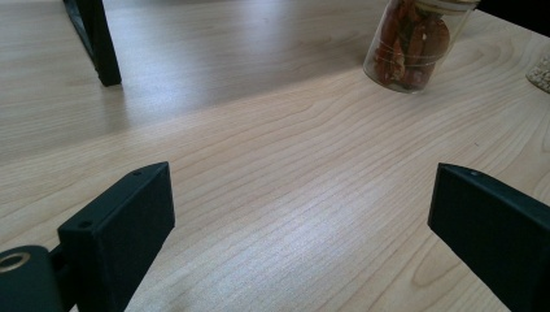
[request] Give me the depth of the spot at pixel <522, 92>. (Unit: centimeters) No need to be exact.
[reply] 33 centimetres
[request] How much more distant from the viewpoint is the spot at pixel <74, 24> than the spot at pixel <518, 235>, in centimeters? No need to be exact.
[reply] 23 centimetres
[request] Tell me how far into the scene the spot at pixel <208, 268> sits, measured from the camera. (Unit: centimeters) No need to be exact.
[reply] 14 centimetres
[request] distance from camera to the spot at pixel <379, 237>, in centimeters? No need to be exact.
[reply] 16 centimetres
